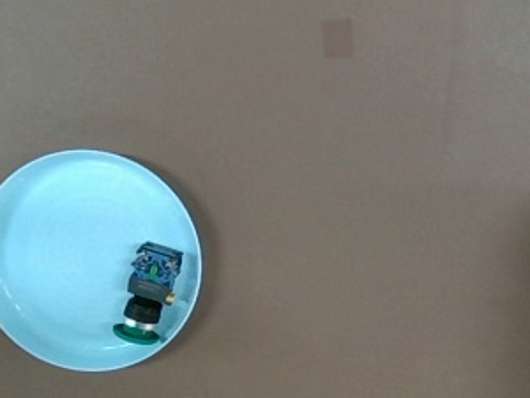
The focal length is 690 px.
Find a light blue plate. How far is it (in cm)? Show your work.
Position in the image: (66, 223)
Opposite edges: (87, 151), (87, 370)
Apparent size = 370 - 151 = 219 px
Actual size ~ 18.3 cm
Distance = focal length * actual size / apparent size = 690 * 18.3 / 219 = 57.7 cm
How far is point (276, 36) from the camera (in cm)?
55.3
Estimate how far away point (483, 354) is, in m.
0.59
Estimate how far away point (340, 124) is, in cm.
56.4
